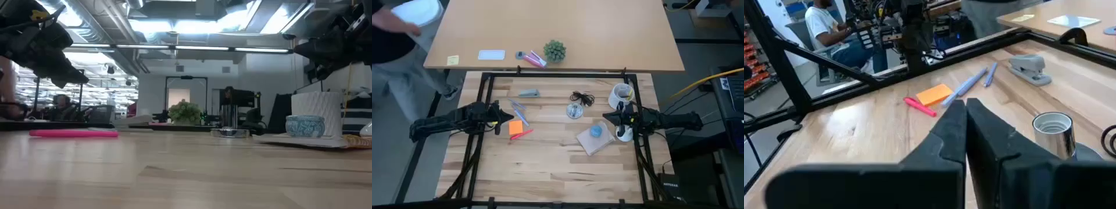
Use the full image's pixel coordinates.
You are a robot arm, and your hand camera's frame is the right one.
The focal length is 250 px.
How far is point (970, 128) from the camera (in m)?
0.086
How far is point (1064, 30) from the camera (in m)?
0.765
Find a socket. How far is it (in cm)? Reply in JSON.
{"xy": [1052, 131], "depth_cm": 26.3}
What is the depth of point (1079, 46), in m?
0.573
